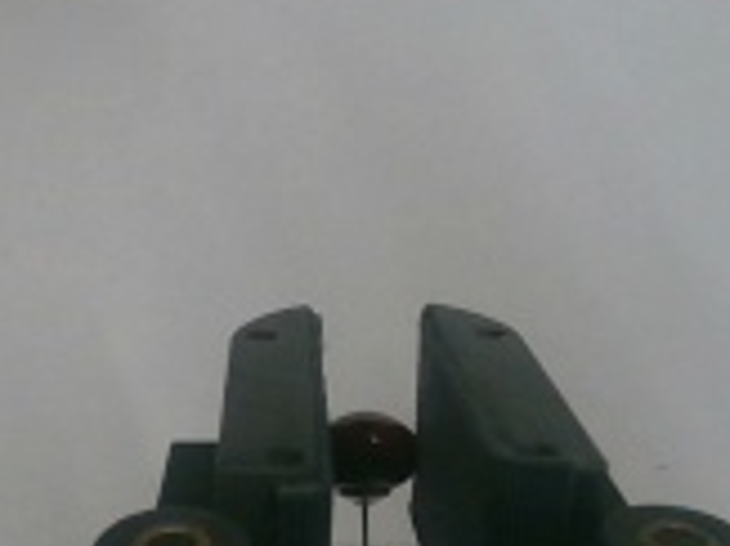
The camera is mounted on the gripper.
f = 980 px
How far does the camera sit from the small earring located at (373, 454)? I need it in inches.
4.1

How far does the camera sit from the surface at (378, 319)? I need it in inches.
7.3

How far does the camera sit from the surface at (512, 172)? I need it in inches.
8.0

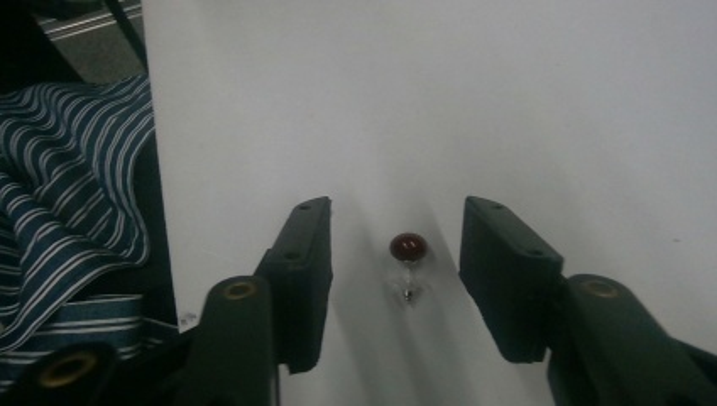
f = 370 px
How far does the camera sit from the short metal pin located at (408, 246)? I need it in inches.
4.4

How far does the camera sit from the surface at (575, 163)? I need it in inches.
5.0

How far does the camera sit from the surface at (181, 213)? I need it in inches.
5.1

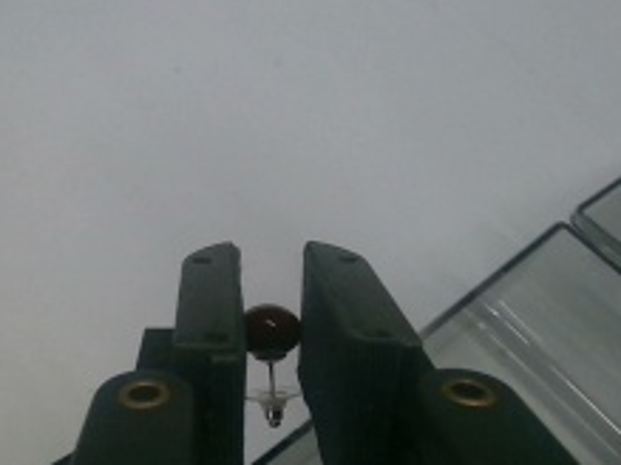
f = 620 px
How far does the camera sit from the dark red earring located at (273, 330)? I need it in inches.
3.9

How far does the camera sit from the surface at (480, 21)? I need it in inches.
11.2

How far does the camera sit from the surface at (32, 148)? I need it in inches.
8.9

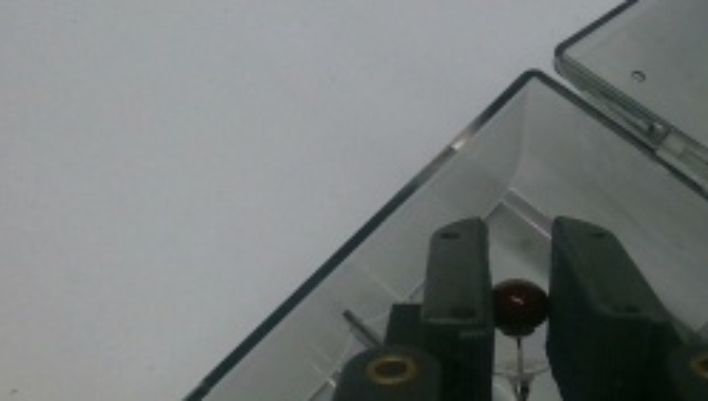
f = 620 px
How far does the camera sit from the small dark red bead located at (521, 305)? I need it in inches.
3.7

How far does the camera sit from the box located at (319, 317)? I need it in inches.
6.0

How far does the camera sit from the surface at (439, 112)? I need it in inches.
7.0

